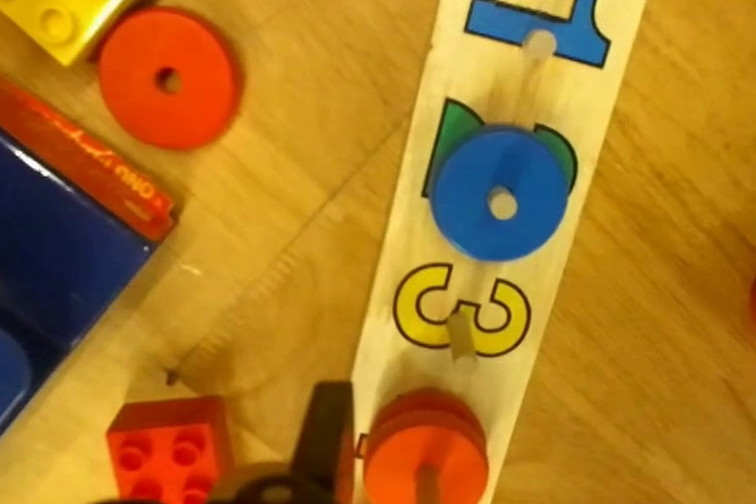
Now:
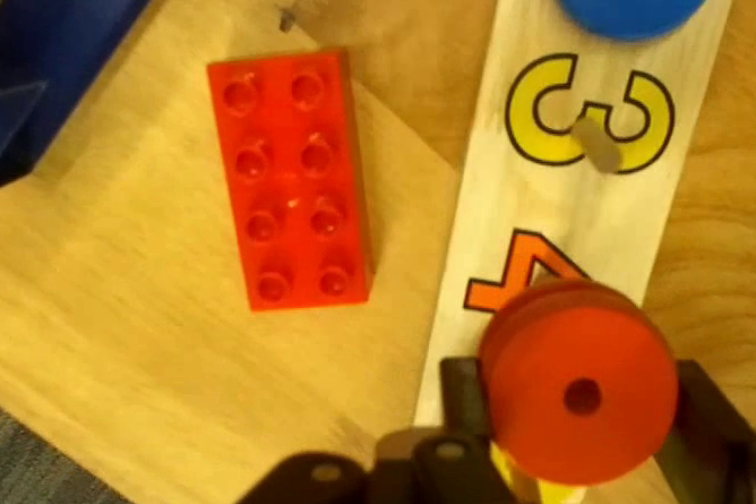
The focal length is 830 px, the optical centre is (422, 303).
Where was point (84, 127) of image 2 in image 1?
[4, 455]
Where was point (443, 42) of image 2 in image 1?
[297, 392]
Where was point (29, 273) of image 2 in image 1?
out of view
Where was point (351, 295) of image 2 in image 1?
out of view
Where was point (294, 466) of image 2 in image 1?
on the gripper
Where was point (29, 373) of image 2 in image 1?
out of view
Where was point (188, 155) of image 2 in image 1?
[92, 474]
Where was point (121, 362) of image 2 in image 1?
out of view
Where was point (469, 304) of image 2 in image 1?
out of view
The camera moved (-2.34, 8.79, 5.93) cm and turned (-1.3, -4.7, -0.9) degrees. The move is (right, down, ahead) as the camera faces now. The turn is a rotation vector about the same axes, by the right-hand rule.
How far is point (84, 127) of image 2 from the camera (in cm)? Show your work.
Match in image 1: (4, 455)
Lens distortion: small
With the camera's turn undone = (4, 455) rotated by (1.3, 4.7, 0.9) degrees = (85, 425)
Parallax in y = 425 - 127 = 298 px
Pixels from centre = 425 - 303 = 122 px
Depth = (focal length * move down - pixels from centre * move ahead) / parallax = (830 * 8.79 - 122 * 5.93) / 298 = (7295.7 - 723.46) / 298 = 6572.24 / 298 = 22.1 cm
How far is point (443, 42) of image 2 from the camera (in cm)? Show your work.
Match in image 1: (297, 392)
Lens distortion: small
With the camera's turn undone = (297, 392) rotated by (1.3, 4.7, 0.9) degrees = (365, 371)
Parallax in y = 371 - 42 = 329 px
Pixels from centre = 371 - 303 = 68 px
Depth = (focal length * move down - pixels from centre * move ahead) / parallax = (830 * 8.79 - 68 * 5.93) / 329 = (7295.7 - 403.24) / 329 = 6892.46 / 329 = 20.9 cm
